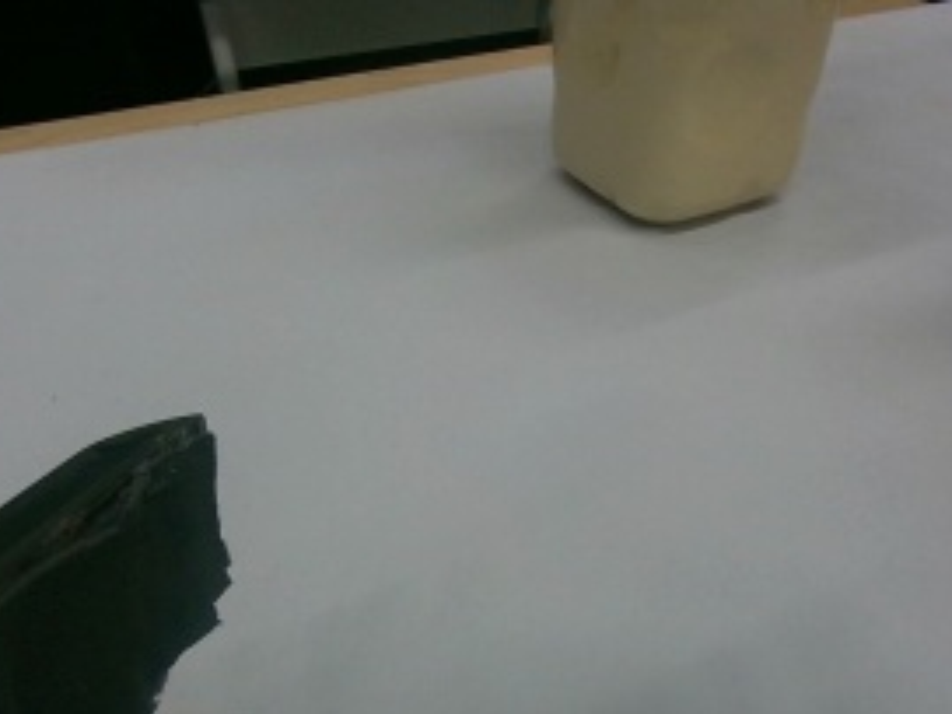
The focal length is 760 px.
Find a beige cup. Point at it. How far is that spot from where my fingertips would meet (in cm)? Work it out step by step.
Where the fingertips would meet: at (590, 464), depth ~ 11.2 cm
Beige cup: at (684, 75), depth ~ 24.9 cm
Forward = object depth - fingertip depth = 24.9 - 11.2 = 13.7 cm
Right of the fingertips ~ 4.4 cm
Down from the fingertips ~ -12.0 cm
Straight-line distance = sqrt(forward**2 + right**2 + down**2) = sqrt(13.7**2 + 4.4**2 + (-12.0)**2) = 18.7 cm
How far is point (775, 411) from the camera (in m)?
0.217
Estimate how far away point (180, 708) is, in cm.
15.1
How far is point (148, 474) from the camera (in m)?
0.077
